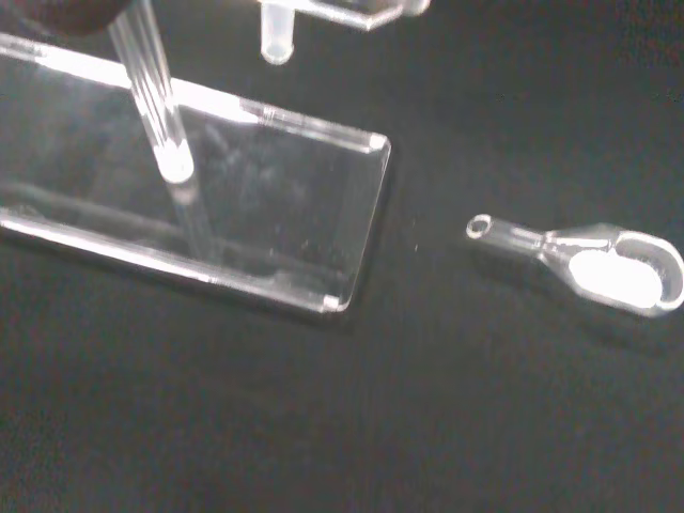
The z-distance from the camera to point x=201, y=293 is 0.30 m.
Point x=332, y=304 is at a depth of 0.31 m.
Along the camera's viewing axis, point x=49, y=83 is 0.34 m out.
